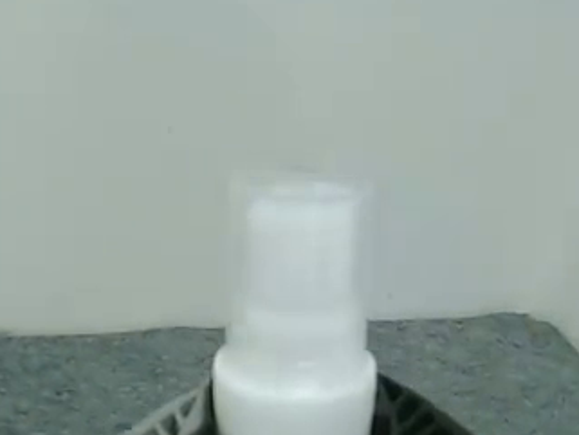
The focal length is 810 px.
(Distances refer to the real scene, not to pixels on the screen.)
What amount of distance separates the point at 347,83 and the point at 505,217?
0.225m

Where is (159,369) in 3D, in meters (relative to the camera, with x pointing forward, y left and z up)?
(0.473, 0.076, -0.088)

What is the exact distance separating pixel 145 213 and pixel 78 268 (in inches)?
2.18

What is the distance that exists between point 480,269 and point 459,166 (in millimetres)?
122

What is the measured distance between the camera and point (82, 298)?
54.3cm

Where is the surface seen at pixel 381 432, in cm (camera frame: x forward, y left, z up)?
(11.8, -1.4, -3.2)

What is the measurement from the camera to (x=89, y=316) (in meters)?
0.548

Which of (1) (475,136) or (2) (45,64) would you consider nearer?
(2) (45,64)

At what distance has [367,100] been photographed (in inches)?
22.68

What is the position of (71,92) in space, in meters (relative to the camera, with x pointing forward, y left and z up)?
(0.479, 0.124, 0.071)

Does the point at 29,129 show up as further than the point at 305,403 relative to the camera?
Yes

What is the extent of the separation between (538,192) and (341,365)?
631 millimetres

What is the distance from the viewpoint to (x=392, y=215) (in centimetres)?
64.2

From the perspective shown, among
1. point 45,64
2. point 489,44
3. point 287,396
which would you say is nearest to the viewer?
point 287,396

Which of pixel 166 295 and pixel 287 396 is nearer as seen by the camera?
pixel 287 396

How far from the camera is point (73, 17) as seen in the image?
1.501 ft

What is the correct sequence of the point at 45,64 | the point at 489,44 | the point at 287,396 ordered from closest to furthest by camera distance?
the point at 287,396 → the point at 45,64 → the point at 489,44

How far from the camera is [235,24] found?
1.648 ft

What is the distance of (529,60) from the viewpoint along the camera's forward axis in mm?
622

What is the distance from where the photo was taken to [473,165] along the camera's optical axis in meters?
0.655

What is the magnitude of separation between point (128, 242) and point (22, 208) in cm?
7.4

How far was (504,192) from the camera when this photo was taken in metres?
0.686

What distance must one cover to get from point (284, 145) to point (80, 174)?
138 mm
